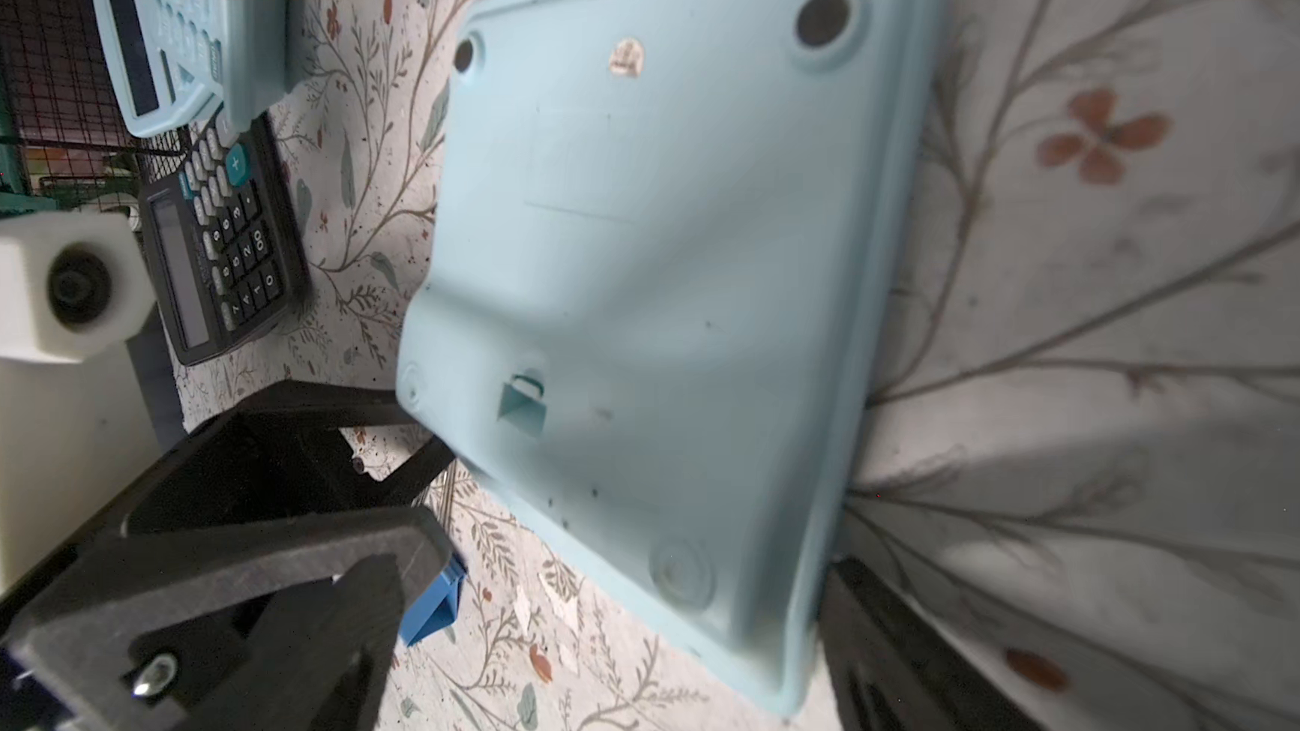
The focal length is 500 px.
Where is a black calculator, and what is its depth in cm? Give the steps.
Location: (217, 219)
Endpoints: (195, 139), (246, 340)
Size in the image = √((246 - 195)² + (340 - 139)²) = 207 px
True size ≈ 12.4 cm
Distance = focal length · true size / size in the image = 500 · 12.4 / 207 = 30.0 cm
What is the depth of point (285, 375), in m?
0.345
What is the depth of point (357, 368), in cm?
25.8
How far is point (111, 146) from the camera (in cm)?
47.7
